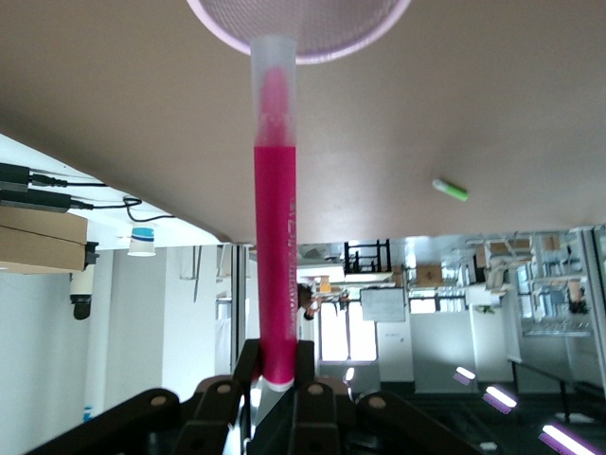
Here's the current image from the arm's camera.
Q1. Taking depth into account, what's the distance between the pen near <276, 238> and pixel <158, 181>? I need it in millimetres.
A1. About 561 mm, straight-line.

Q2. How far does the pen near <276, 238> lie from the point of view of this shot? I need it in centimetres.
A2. Close to 13.2 cm.

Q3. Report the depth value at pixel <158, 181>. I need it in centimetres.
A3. It's about 63.1 cm away.

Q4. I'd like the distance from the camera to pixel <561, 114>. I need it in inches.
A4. 16.8 in or so.

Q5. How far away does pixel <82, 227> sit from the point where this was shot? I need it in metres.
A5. Maybe 0.910 m.

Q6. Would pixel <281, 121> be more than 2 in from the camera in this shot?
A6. yes

